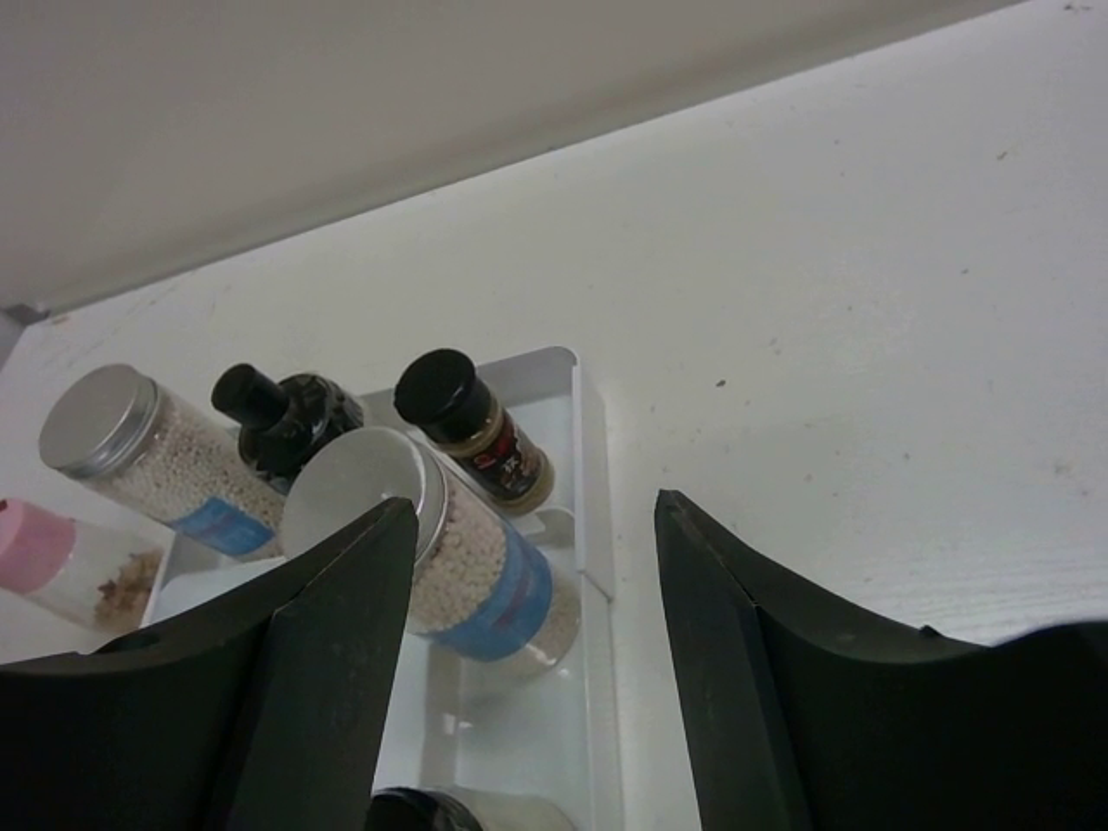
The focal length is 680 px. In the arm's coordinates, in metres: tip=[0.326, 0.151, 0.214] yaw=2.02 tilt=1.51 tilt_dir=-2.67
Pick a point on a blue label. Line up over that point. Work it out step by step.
Blue label: pixel (217, 523)
Going straight down, the gripper lands at: (712, 708)
Offset right in the picture ≈ -0.233 m
Offset up in the picture ≈ 0.098 m
Picture right, in the arm's axes = (cos(yaw), sin(yaw)) = (cos(2.02), sin(2.02)) = (-0.434, 0.901)
Picture up, in the arm's axes = (-sin(yaw), cos(yaw)) = (-0.901, -0.434)
Move = offset right × picture right + offset up × picture up = -0.233 × (-0.434, 0.901) + 0.098 × (-0.901, -0.434) = (0.013, -0.252) m
Target = tip + move = (0.326, 0.151) + (0.013, -0.252) = (0.339, -0.101) m
Length of the move = √(0.013² + (-0.252)²) = 0.252 m
Lined up already (within 0.02 m)? 0.252 ≥ 0.02, so no
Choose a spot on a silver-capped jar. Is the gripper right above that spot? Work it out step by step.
Silver-capped jar: pixel (116, 433)
Going straight down, the gripper lands at: (712, 708)
Offset right in the picture ≈ -0.222 m
Offset up in the picture ≈ 0.104 m
Picture right, in the arm's axes = (cos(yaw), sin(yaw)) = (cos(2.02), sin(2.02)) = (-0.434, 0.901)
Picture up, in the arm's axes = (-sin(yaw), cos(yaw)) = (-0.901, -0.434)
Move = offset right × picture right + offset up × picture up = -0.222 × (-0.434, 0.901) + 0.104 × (-0.901, -0.434) = (0.003, -0.245) m
Target = tip + move = (0.326, 0.151) + (0.003, -0.245) = (0.329, -0.094) m
Length of the move = √(0.003² + (-0.245)²) = 0.245 m
Lined up (within 0.02 m)? 0.245 ≥ 0.02, so no
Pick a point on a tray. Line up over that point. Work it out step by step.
Tray: pixel (541, 736)
Going straight down, the gripper lands at: (712, 708)
Offset right in the picture ≈ -0.079 m
Offset up in the picture ≈ -0.005 m
Picture right, in the arm's axes = (cos(yaw), sin(yaw)) = (cos(2.02), sin(2.02)) = (-0.434, 0.901)
Picture up, in the arm's axes = (-sin(yaw), cos(yaw)) = (-0.901, -0.434)
Move = offset right × picture right + offset up × picture up = -0.079 × (-0.434, 0.901) + (-0.005) × (-0.901, -0.434) = (0.039, -0.069) m
Target = tip + move = (0.326, 0.151) + (0.039, -0.069) = (0.365, 0.082) m
Length of the move = √(0.039² + (-0.069)²) = 0.079 m
Lined up already (within 0.02 m)? 0.079 ≥ 0.02, so no
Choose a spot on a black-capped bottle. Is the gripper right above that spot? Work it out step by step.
Black-capped bottle: pixel (440, 397)
Going straight down, the gripper lands at: (712, 708)
Offset right in the picture ≈ -0.082 m
Offset up in the picture ≈ 0.116 m
Picture right, in the arm's axes = (cos(yaw), sin(yaw)) = (cos(2.02), sin(2.02)) = (-0.434, 0.901)
Picture up, in the arm's axes = (-sin(yaw), cos(yaw)) = (-0.901, -0.434)
Move = offset right × picture right + offset up × picture up = -0.082 × (-0.434, 0.901) + 0.116 × (-0.901, -0.434) = (-0.069, -0.124) m
Target = tip + move = (0.326, 0.151) + (-0.069, -0.124) = (0.257, 0.027) m
Length of the move = √((-0.069)² + (-0.124)²) = 0.142 m
Lined up (within 0.02 m)? 0.142 ≥ 0.02, so no
